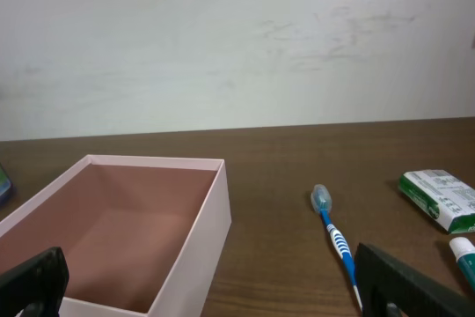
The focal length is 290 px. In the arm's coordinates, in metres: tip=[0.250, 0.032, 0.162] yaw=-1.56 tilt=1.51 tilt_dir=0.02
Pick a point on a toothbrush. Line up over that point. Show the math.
Toothbrush: pixel (336, 238)
Spot straight below the gripper: below the image
Offset right in the image ≈ 0.121 m
Offset up in the image ≈ 0.162 m
Image right, in the arm's axes = (cos(yaw), sin(yaw)) = (cos(-1.56), sin(-1.56)) = (0.011, -1.000)
Image up, in the arm's axes = (-sin(yaw), cos(yaw)) = (1.000, 0.011)
Move = offset right × image right + offset up × image up = 0.121 × (0.011, -1.000) + 0.162 × (1.000, 0.011) = (0.163, -0.119) m
Target = tip + move = (0.250, 0.032) + (0.163, -0.119) = (0.413, -0.087) m
Length of the move = √(0.163² + (-0.119)²) = 0.202 m
Lined up before moving (within 0.02 m)? 0.202 ≥ 0.02, so no
